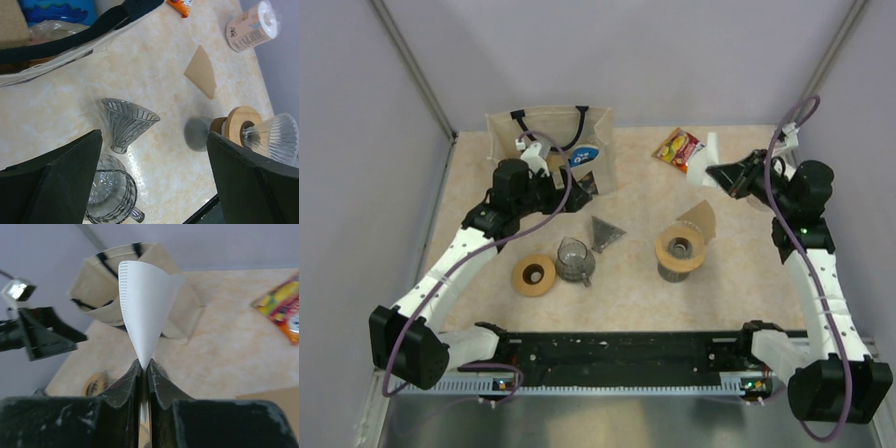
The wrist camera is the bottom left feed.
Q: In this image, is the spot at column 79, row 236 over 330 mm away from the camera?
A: yes
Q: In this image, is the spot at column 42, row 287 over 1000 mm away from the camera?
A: no
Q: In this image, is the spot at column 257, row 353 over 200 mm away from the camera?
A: yes
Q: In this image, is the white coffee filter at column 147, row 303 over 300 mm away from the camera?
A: no
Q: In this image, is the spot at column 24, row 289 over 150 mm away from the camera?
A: yes
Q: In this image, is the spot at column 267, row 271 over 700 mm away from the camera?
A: no
